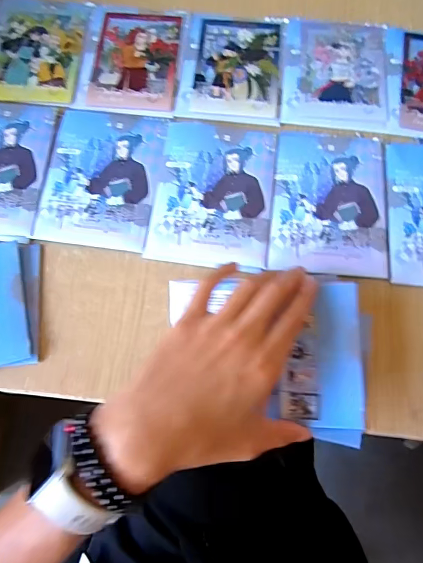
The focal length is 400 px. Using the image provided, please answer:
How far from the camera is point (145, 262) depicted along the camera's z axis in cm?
36.4

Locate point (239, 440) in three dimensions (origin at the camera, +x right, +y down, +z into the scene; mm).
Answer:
(17, 99, 248)

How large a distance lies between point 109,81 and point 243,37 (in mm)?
153

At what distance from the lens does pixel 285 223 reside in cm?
36.6

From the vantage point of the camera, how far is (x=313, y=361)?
29.9cm

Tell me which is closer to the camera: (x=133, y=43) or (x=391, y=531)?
(x=133, y=43)

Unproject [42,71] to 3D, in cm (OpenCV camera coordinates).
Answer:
(-17.8, -22.2, 42.1)

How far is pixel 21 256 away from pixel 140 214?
0.113m

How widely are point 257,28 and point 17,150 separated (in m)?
0.288

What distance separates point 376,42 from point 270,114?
0.150m

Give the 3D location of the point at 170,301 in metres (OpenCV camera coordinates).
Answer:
(-0.035, 0.017, 0.341)

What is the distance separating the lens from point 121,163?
1.265 ft

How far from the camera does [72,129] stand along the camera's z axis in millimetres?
397

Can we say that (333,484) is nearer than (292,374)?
No

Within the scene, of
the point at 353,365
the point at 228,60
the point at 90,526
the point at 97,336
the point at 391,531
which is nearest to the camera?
the point at 90,526

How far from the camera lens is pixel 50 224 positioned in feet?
1.205

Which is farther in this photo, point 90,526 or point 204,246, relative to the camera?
point 204,246

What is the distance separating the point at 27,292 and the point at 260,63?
13.03 inches

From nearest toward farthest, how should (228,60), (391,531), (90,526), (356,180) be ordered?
(90,526)
(356,180)
(228,60)
(391,531)

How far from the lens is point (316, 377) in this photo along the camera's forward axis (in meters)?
0.296

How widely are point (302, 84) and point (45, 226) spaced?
297 millimetres

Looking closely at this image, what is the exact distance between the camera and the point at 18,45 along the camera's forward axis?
1.406 ft

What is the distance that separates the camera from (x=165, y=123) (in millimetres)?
402
